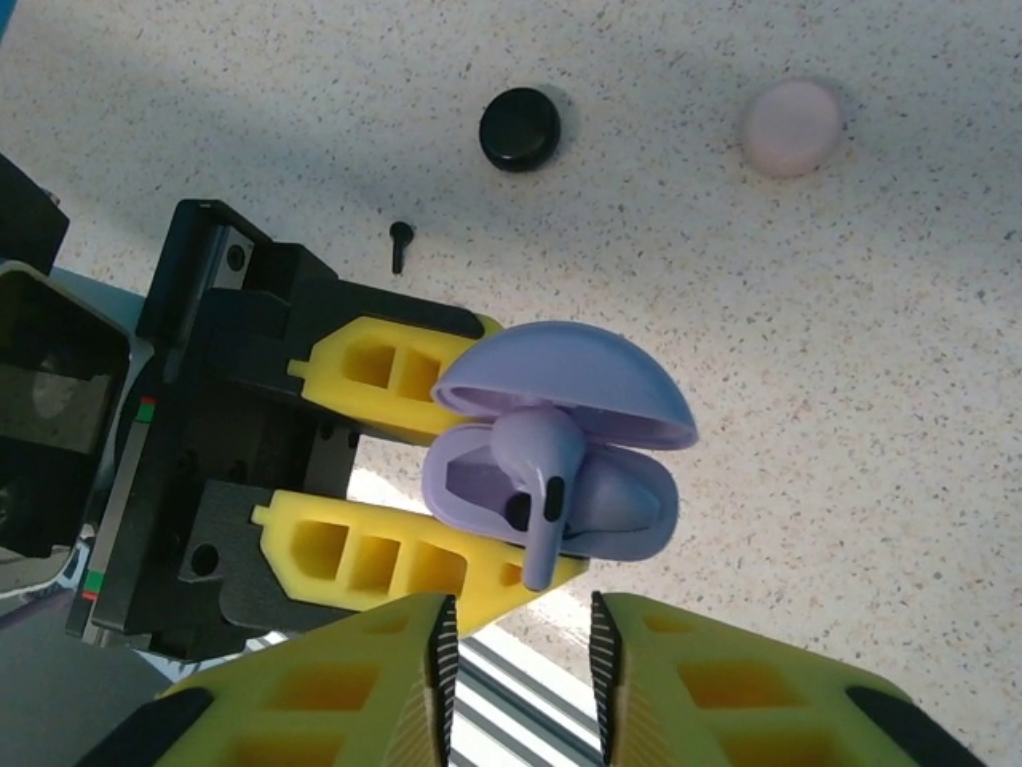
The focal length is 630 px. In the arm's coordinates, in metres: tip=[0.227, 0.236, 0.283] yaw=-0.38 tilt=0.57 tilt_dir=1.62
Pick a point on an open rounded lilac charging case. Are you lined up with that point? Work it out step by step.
Open rounded lilac charging case: at (615, 494)
Going straight down, the gripper lands at: (541, 600)
Gap right in the picture ≈ 0.012 m
Gap up in the picture ≈ 0.017 m
Picture right, in the arm's axes = (cos(yaw), sin(yaw)) = (cos(-0.38), sin(-0.38)) = (0.929, -0.371)
Picture up, in the arm's axes = (-sin(yaw), cos(yaw)) = (0.371, 0.929)
Move = gap right * picture right + gap up * picture up = 0.012 * (0.929, -0.371) + 0.017 * (0.371, 0.929) = (0.017, 0.011) m
Target = tip + move = (0.227, 0.236) + (0.017, 0.011) = (0.244, 0.247) m
Distance to move = sqrt(0.017^2 + 0.011^2) = 0.02025 m
Lined up (within 0.02 m)? 0.02025 >= 0.02, so no
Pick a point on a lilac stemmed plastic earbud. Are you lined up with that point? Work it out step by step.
Lilac stemmed plastic earbud: at (535, 456)
Going straight down, the gripper lands at: (541, 600)
Gap right in the picture ≈ 0.000 m
Gap up in the picture ≈ 0.024 m
Picture right, in the arm's axes = (cos(yaw), sin(yaw)) = (cos(-0.38), sin(-0.38)) = (0.929, -0.371)
Picture up, in the arm's axes = (-sin(yaw), cos(yaw)) = (0.371, 0.929)
Move = gap right * picture right + gap up * picture up = 0.000 * (0.929, -0.371) + 0.024 * (0.371, 0.929) = (0.009, 0.022) m
Target = tip + move = (0.227, 0.236) + (0.009, 0.022) = (0.236, 0.258) m
Distance to move = sqrt(0.009^2 + 0.022^2) = 0.024 m
Lined up (within 0.02 m)? 0.024 >= 0.02, so no
